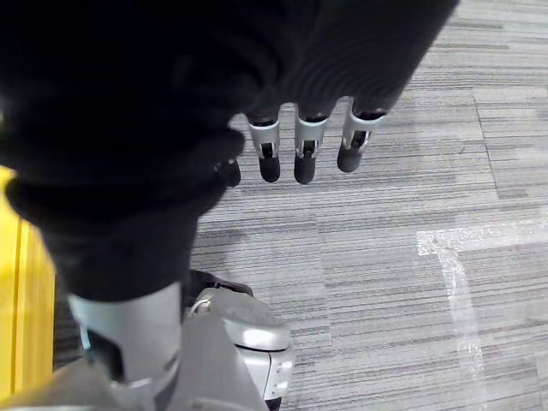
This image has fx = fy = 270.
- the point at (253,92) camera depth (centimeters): 6.3
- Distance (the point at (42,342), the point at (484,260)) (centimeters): 85.9
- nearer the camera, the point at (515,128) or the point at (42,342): point at (42,342)
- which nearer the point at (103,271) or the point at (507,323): point at (103,271)
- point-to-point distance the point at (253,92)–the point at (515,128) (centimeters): 92.6
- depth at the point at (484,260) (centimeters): 62.1
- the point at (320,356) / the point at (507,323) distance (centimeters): 43.4
